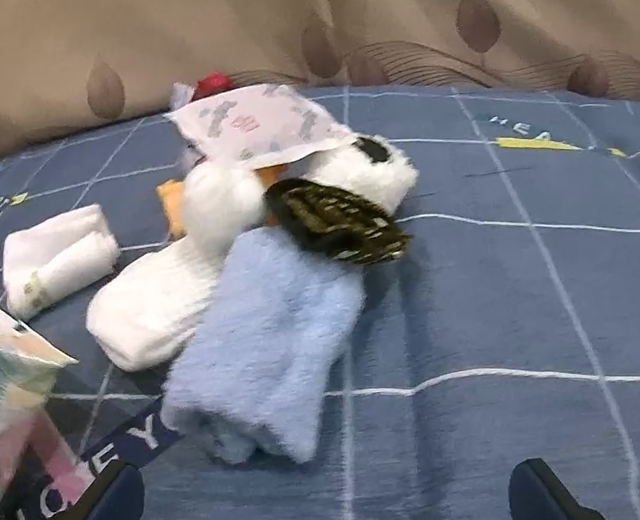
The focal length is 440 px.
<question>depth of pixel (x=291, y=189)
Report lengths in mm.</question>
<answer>Maybe 206 millimetres.</answer>
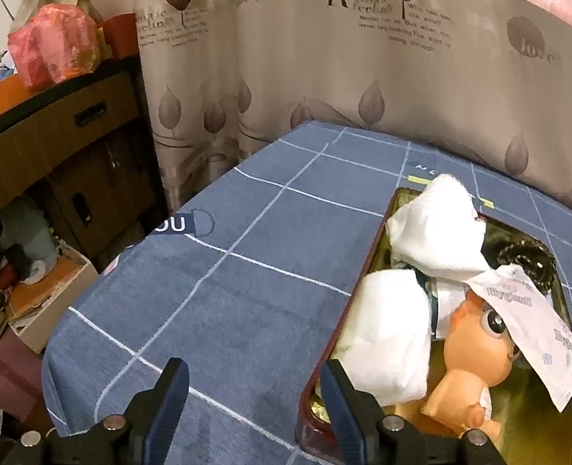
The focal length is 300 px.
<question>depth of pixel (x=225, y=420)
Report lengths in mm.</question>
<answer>Maybe 145 millimetres.</answer>
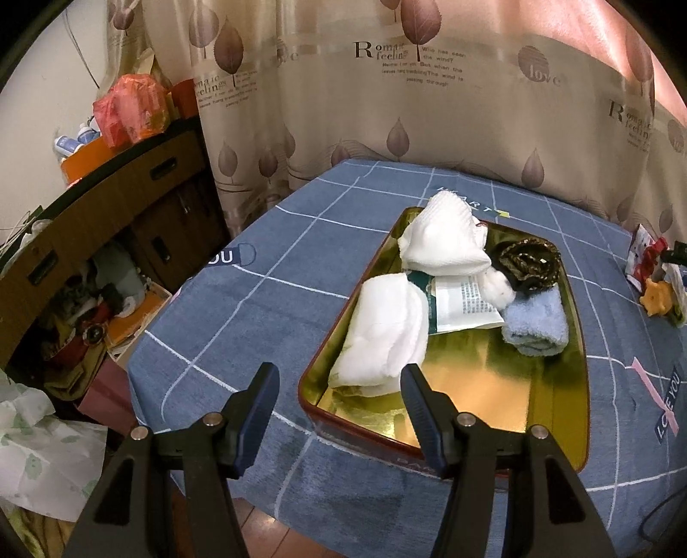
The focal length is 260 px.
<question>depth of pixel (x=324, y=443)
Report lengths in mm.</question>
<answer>Maybe 152 millimetres.</answer>
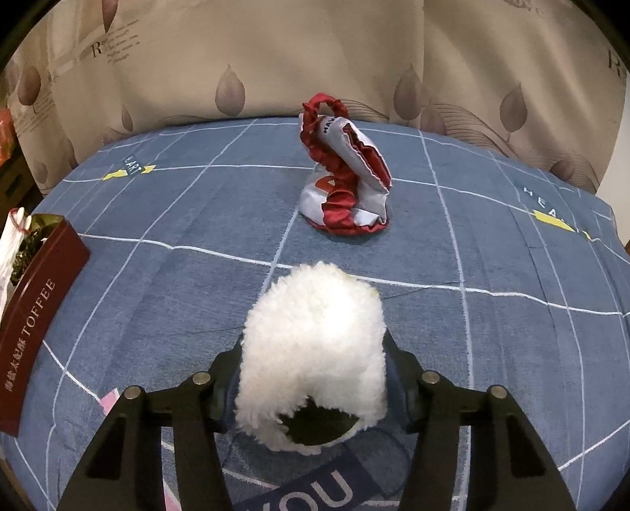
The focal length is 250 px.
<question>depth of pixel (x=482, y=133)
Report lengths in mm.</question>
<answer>Maybe 298 millimetres.</answer>
